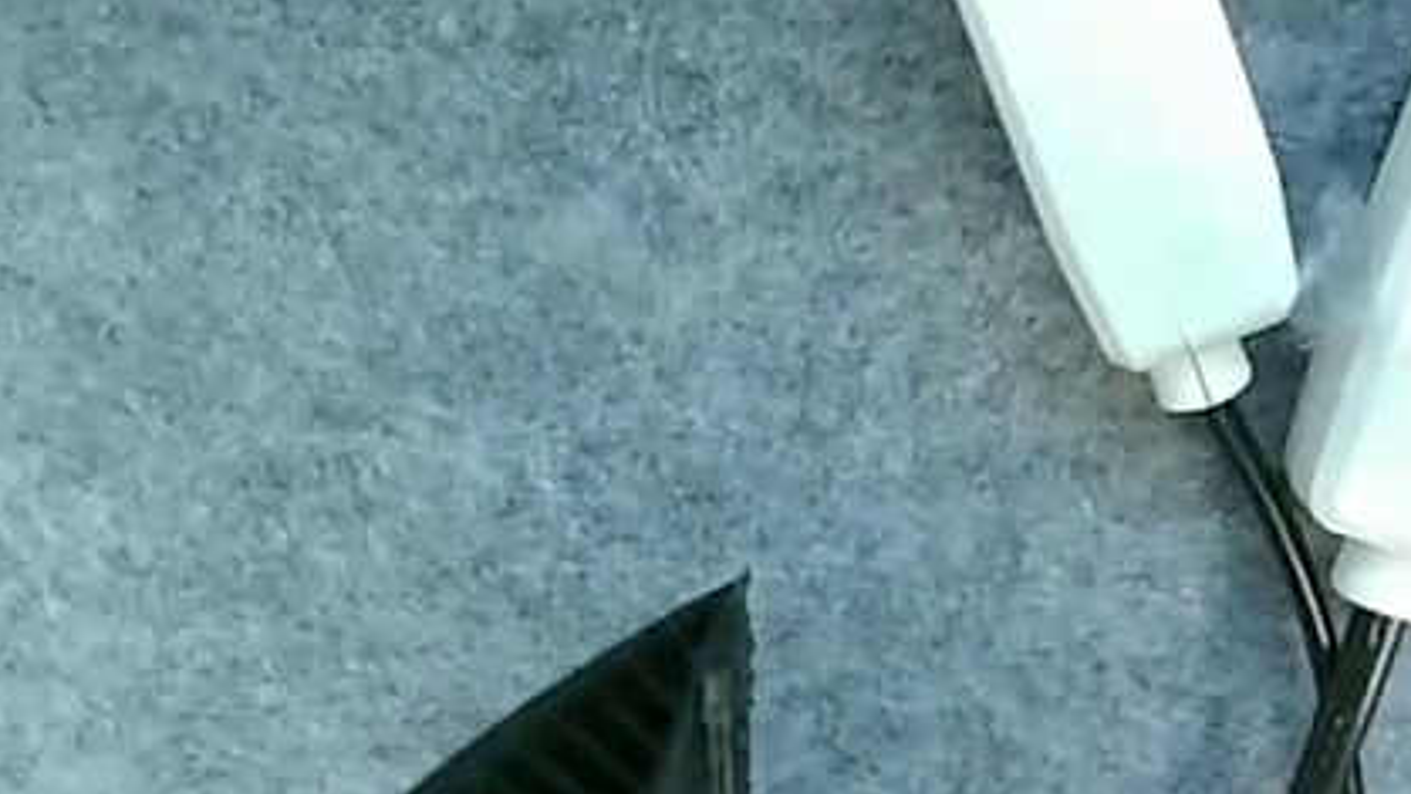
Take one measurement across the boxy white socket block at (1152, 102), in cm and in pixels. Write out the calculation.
Actual span ≈ 2.2 cm
Endpoints: (1016, 153), (1244, 68)
Apparent span = √((1244 − 1016)² + (153 − 68)²) = 243 px
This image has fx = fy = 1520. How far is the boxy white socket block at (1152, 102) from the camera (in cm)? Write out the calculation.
Depth = focal length × actual span / apparent span = 1520 × 2.2 / 243 = 13.8 cm
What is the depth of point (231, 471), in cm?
20.2
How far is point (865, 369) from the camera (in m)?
0.184
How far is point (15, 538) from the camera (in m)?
0.210
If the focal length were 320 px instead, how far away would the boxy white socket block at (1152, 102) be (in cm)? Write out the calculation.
Depth = focal length × actual span / apparent span = 320 × 2.2 / 243 = 2.9 cm
